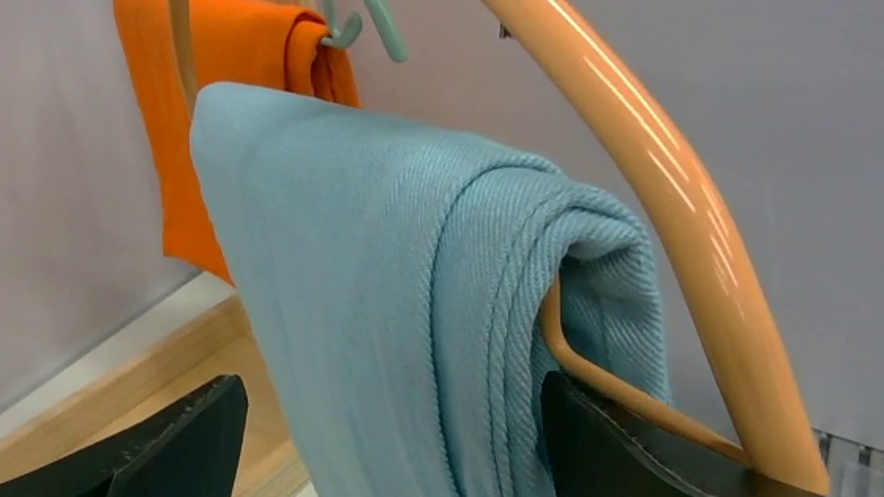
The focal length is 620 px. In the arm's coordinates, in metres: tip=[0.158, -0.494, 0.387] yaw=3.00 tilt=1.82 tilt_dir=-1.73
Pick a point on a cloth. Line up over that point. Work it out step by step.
Cloth: pixel (395, 246)
Going straight down, the gripper lands at: (390, 389)
Offset right in the image ≈ 0.004 m
Offset up in the image ≈ 0.005 m
Image right, in the arm's axes = (cos(yaw), sin(yaw)) = (cos(3.00), sin(3.00)) = (-0.990, 0.141)
Image up, in the arm's axes = (-sin(yaw), cos(yaw)) = (-0.141, -0.990)
Move = offset right * image right + offset up * image up = 0.004 * (-0.990, 0.141) + 0.005 * (-0.141, -0.990) = (-0.005, -0.004) m
New position = tip + move = (0.158, -0.494) + (-0.005, -0.004) = (0.153, -0.498) m
Distance to move = sqrt((-0.005)^2 + (-0.004)^2) = 0.006 m
Lined up before the move (within 0.02 m)? 0.006 < 0.02, so yes
